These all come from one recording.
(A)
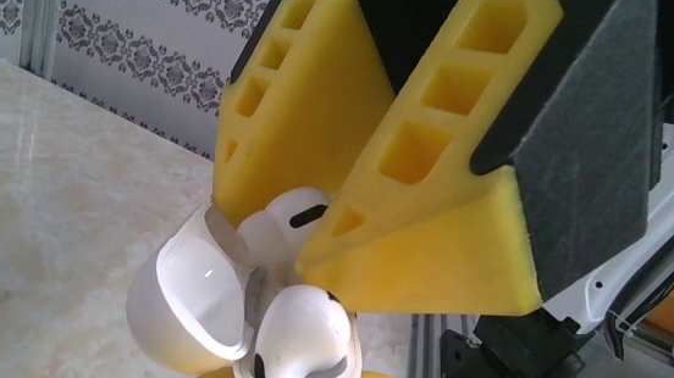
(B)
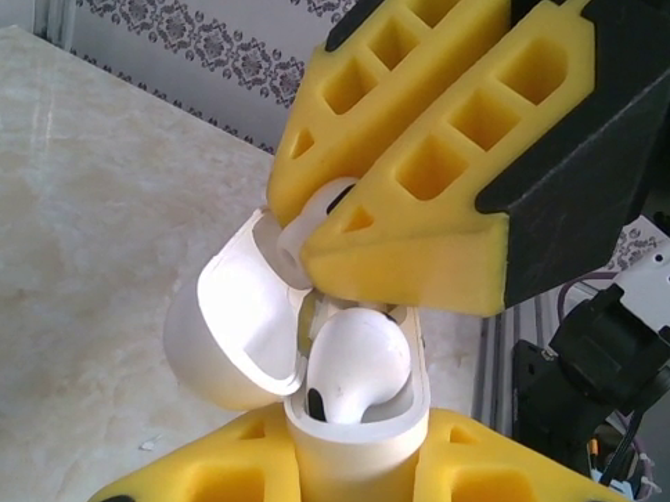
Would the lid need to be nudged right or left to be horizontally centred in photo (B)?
right
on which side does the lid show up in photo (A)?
left
